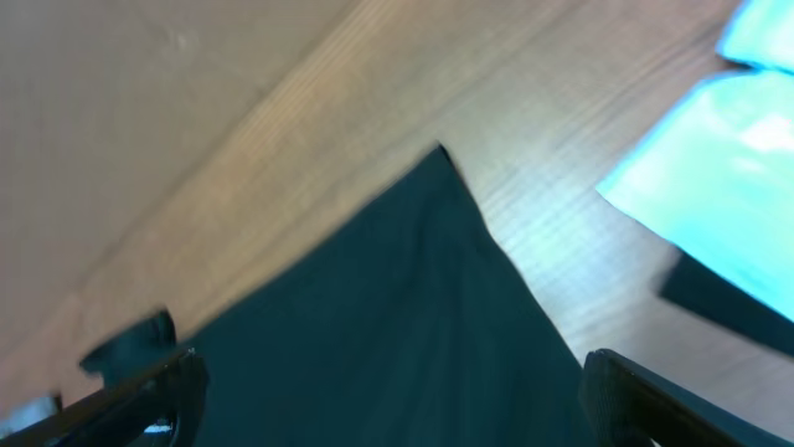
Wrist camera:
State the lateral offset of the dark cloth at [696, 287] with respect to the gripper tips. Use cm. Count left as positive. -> -20.1
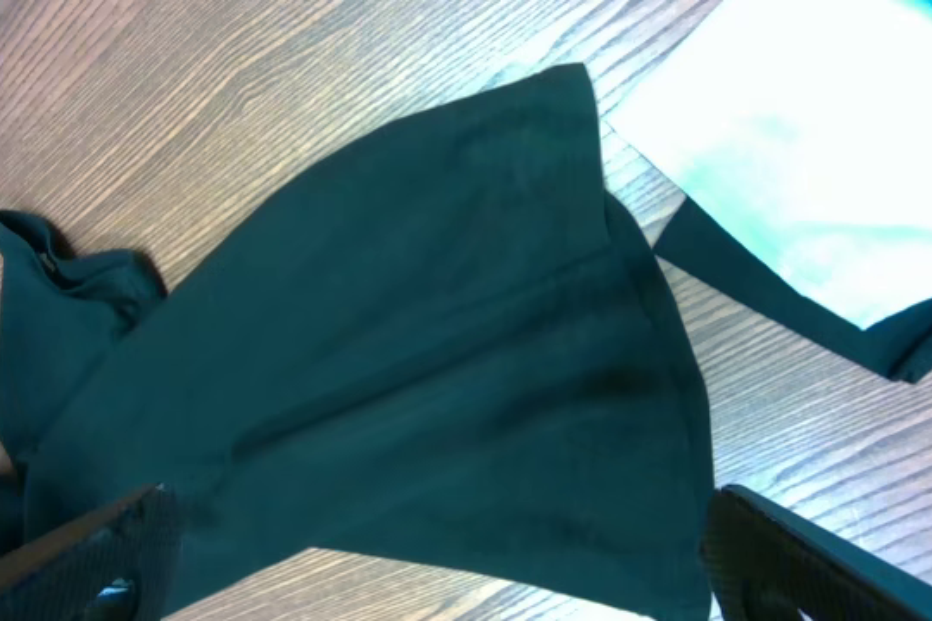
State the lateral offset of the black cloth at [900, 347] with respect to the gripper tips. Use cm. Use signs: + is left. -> -24.1
